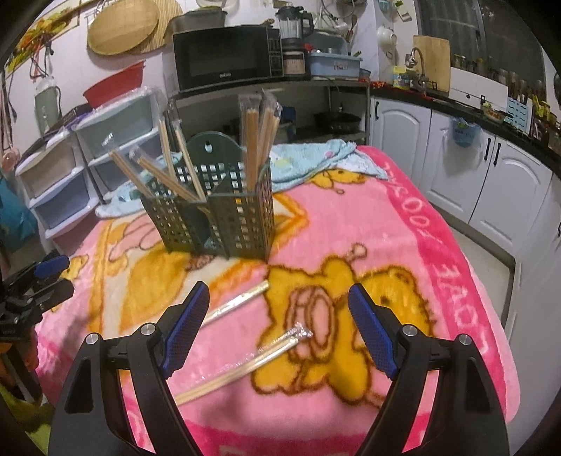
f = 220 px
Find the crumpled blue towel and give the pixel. x=316, y=154
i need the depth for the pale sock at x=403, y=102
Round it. This image doesn't seem to have a pale sock in it.
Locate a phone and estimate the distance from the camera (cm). The camera can't see the phone from here.
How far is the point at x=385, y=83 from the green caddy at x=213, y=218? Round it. Estimated: 145 cm.
